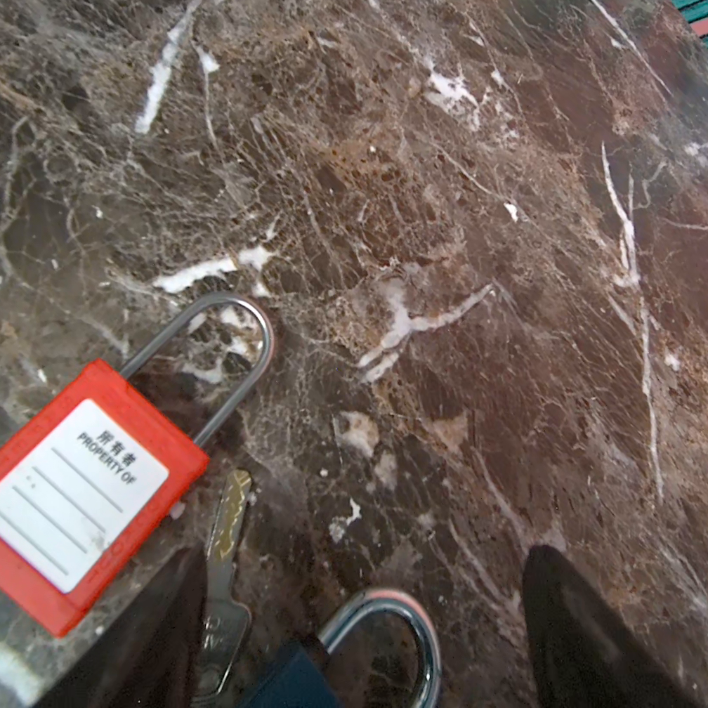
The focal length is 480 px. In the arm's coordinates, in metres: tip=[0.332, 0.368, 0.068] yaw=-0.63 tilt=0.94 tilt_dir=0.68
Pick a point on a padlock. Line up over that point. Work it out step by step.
Padlock: pixel (55, 510)
Going straight down, the gripper lands at: (295, 557)
Offset right in the image ~ -0.061 m
Offset up in the image ~ 0.010 m
Image right, in the arm's axes = (cos(yaw), sin(yaw)) = (cos(-0.63), sin(-0.63)) = (0.808, -0.589)
Image up, in the arm's axes = (-sin(yaw), cos(yaw)) = (0.589, 0.808)
Move = offset right * image right + offset up * image up = -0.061 * (0.808, -0.589) + 0.010 * (0.589, 0.808) = (-0.043, 0.044) m
New position = tip + move = (0.332, 0.368) + (-0.043, 0.044) = (0.289, 0.412) m
Distance to move = sqrt((-0.043)**2 + 0.044**2) = 0.062 m
Lined up before moving (within 0.02 m)? 0.062 >= 0.02, so no
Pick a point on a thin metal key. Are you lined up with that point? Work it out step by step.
Thin metal key: pixel (229, 615)
Going straight down, the gripper lands at: (295, 557)
Offset right in the image ~ -0.018 m
Offset up in the image ~ -0.013 m
Image right, in the arm's axes = (cos(yaw), sin(yaw)) = (cos(-0.63), sin(-0.63)) = (0.808, -0.589)
Image up, in the arm's axes = (-sin(yaw), cos(yaw)) = (0.589, 0.808)
Move = offset right * image right + offset up * image up = -0.018 * (0.808, -0.589) + (-0.013) * (0.589, 0.808) = (-0.022, 0.000) m
New position = tip + move = (0.332, 0.368) + (-0.022, 0.000) = (0.310, 0.368) m
Distance to move = sqrt((-0.022)**2 + 0.000**2) = 0.022 m
Lined up (within 0.02 m)? 0.022 >= 0.02, so no
